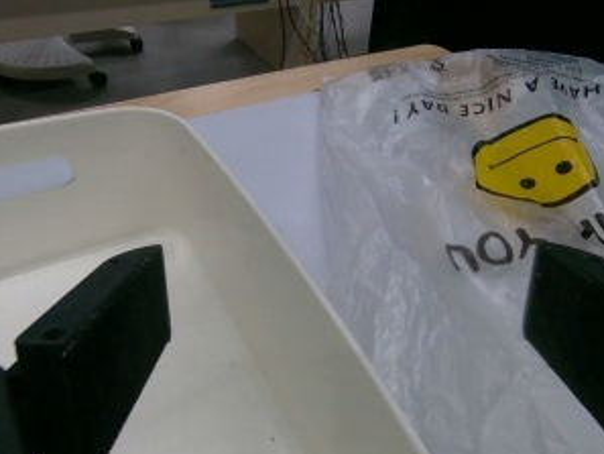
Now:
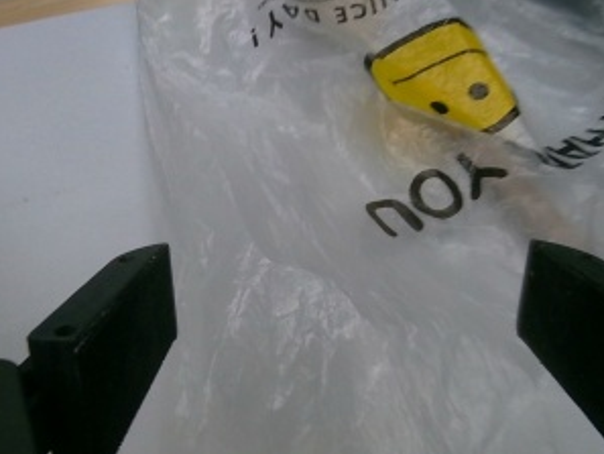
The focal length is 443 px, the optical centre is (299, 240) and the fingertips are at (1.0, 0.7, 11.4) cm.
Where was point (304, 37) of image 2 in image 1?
[432, 123]
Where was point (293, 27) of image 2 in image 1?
[426, 115]
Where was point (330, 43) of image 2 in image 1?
[452, 129]
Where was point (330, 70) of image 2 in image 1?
[447, 148]
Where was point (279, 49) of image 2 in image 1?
[412, 129]
